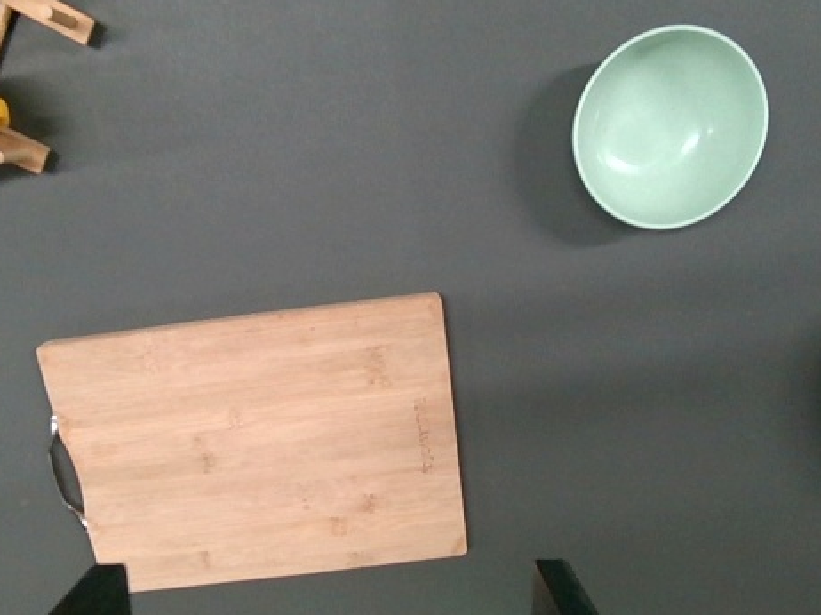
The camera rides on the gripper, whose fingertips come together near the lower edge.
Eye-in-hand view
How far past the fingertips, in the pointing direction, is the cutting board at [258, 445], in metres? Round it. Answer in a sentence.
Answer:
The remaining forward travel before the fingers are even with the cutting board at [258, 445] is 0.41 m.
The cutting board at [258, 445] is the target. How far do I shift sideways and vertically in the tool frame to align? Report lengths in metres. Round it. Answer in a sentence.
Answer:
To line the gripper up with the cutting board at [258, 445] in its own frame, it should move 0.09 m left and 0.06 m down.
